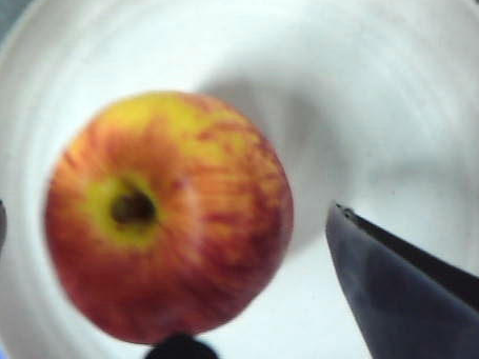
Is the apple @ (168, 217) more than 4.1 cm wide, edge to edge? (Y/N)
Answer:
Y.
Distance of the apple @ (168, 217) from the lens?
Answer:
11.8 cm.
